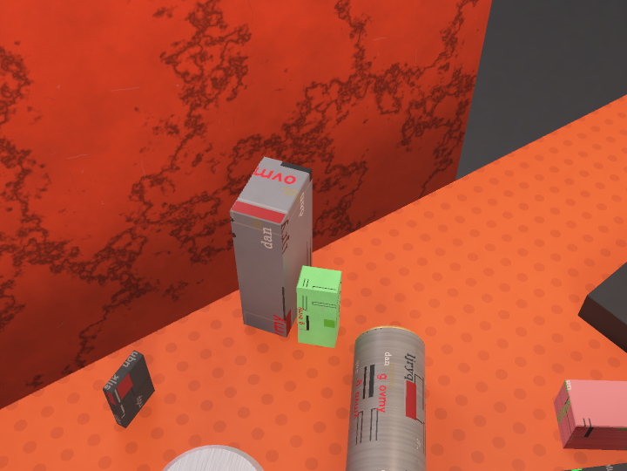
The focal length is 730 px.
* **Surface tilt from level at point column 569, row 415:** 89 degrees
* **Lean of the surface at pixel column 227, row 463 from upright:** 90 degrees
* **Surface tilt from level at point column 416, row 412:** 45 degrees
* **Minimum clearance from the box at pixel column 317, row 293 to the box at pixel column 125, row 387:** 11.7 centimeters
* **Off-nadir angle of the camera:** 42 degrees
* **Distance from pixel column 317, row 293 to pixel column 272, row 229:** 6.7 centimeters
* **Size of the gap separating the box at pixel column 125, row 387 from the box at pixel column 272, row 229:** 8.8 centimeters
